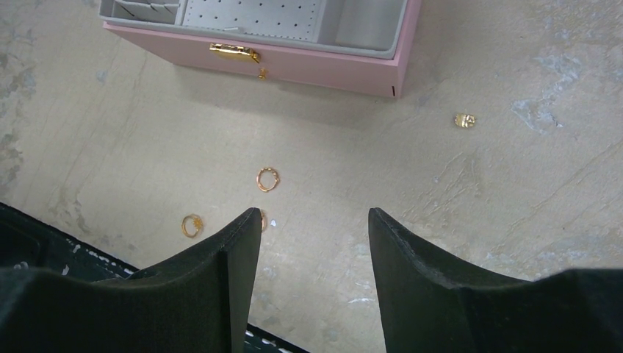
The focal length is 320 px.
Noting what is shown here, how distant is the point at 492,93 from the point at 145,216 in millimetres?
340

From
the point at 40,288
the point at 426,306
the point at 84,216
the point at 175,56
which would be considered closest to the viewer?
the point at 40,288

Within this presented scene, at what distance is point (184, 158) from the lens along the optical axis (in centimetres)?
31.5

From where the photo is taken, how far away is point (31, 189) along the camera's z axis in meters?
0.370

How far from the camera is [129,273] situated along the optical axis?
32.9cm

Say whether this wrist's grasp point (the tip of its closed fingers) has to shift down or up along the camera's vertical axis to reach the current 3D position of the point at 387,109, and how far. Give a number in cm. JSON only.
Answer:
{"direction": "up", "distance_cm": 7.5}

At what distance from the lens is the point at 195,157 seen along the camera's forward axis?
312 mm

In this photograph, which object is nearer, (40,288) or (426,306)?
(40,288)

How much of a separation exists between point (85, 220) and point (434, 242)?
1.187ft

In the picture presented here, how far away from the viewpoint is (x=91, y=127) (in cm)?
34.7

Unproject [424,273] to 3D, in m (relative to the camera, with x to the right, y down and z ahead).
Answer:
(0.025, 0.022, 0.075)

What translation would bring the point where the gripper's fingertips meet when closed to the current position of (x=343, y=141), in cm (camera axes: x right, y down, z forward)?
(2.4, -5.0, 12.4)

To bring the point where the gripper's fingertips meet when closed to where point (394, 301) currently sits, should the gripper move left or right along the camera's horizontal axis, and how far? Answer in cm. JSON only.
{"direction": "right", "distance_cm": 2.6}

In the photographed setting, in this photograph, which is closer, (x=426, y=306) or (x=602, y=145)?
(x=426, y=306)

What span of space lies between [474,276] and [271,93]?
0.839 ft

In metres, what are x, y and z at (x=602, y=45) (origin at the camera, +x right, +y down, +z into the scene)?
(0.203, -0.097, 0.225)

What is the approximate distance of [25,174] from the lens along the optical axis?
373 mm

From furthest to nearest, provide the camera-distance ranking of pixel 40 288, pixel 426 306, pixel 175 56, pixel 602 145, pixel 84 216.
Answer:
pixel 84 216 → pixel 175 56 → pixel 602 145 → pixel 426 306 → pixel 40 288

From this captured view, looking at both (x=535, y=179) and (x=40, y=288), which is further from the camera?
(x=535, y=179)

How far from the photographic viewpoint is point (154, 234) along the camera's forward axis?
1.063 feet

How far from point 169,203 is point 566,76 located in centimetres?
35.6

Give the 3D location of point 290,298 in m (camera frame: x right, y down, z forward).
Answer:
(-0.024, 0.105, 0.285)

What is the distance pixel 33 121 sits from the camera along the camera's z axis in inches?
14.60

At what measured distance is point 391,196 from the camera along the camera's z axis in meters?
0.263

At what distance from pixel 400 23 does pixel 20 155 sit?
0.450m

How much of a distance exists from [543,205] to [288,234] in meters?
0.202

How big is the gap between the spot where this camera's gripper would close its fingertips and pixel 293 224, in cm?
13.8
